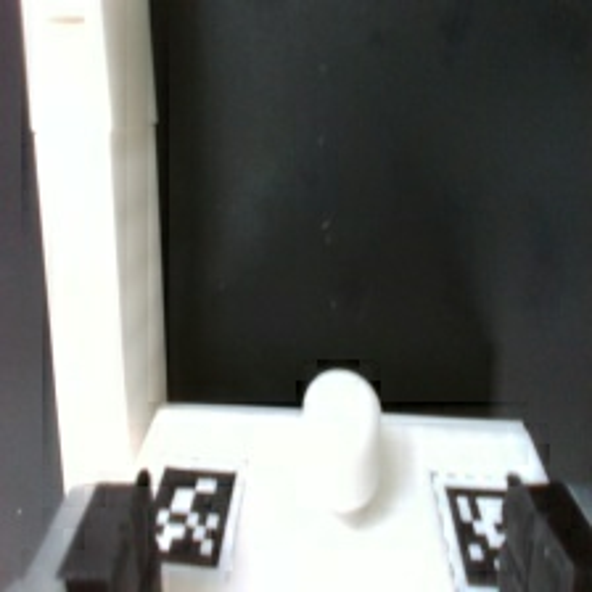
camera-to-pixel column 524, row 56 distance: 12.5 cm
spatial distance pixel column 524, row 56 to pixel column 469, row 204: 2.9 cm
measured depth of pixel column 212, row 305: 14.3 cm
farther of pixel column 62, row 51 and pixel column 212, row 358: pixel column 212, row 358
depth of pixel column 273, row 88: 13.1 cm
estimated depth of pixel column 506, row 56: 12.6 cm
